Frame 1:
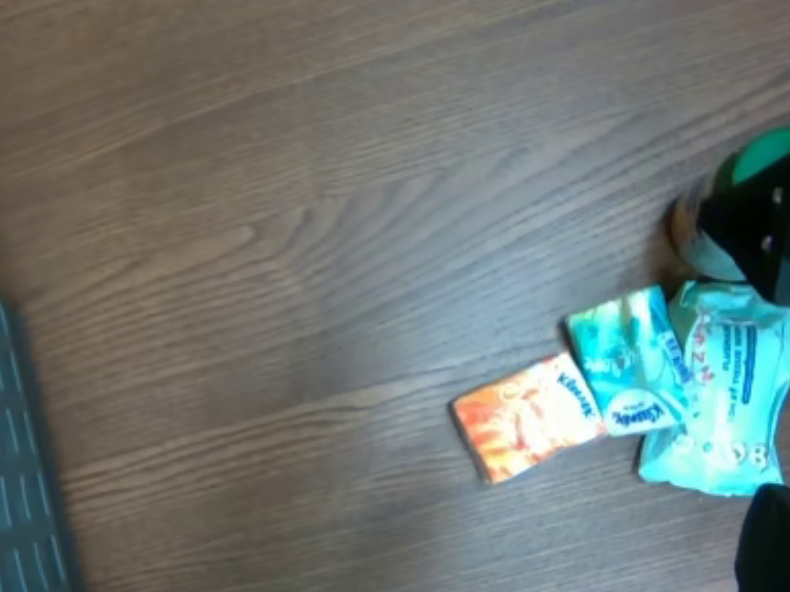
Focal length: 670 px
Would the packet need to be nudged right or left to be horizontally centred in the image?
left
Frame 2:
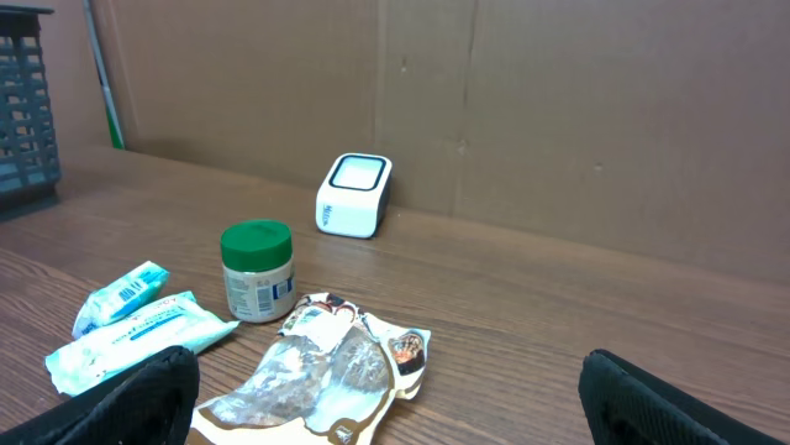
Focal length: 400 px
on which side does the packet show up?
left
